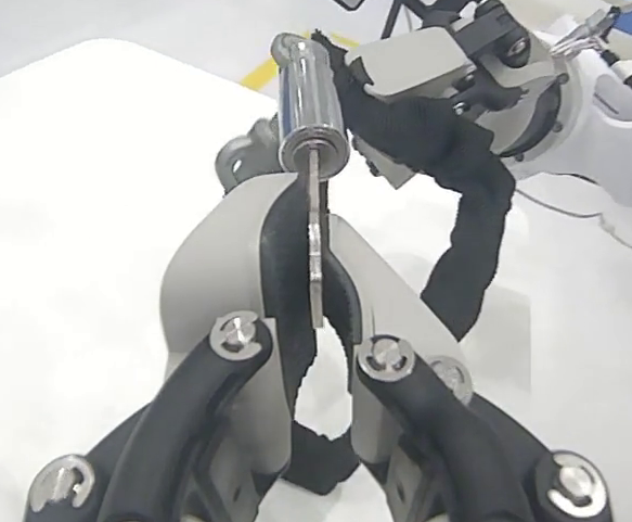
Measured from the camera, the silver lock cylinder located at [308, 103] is 135 mm away.
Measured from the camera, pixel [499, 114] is 232 mm away.
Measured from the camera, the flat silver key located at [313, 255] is 118 mm away.
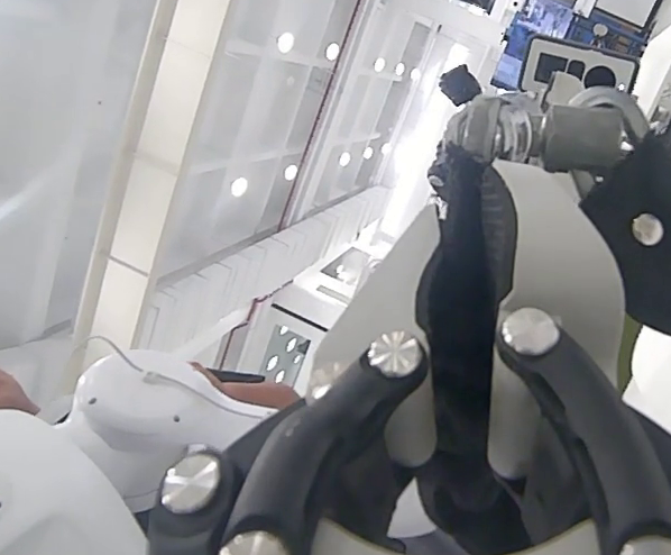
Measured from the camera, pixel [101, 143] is 4114 mm away.
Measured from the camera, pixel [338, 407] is 82 mm away.
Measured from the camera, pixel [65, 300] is 4618 mm away.
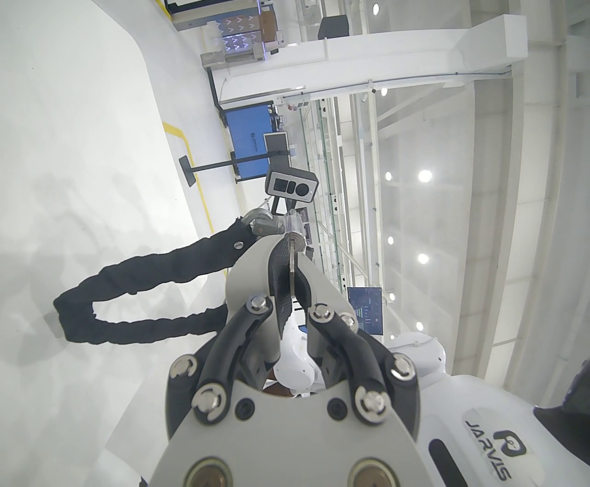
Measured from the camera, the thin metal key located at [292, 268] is 120 mm away.
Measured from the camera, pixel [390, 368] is 70 mm away.
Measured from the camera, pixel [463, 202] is 3440 mm away.
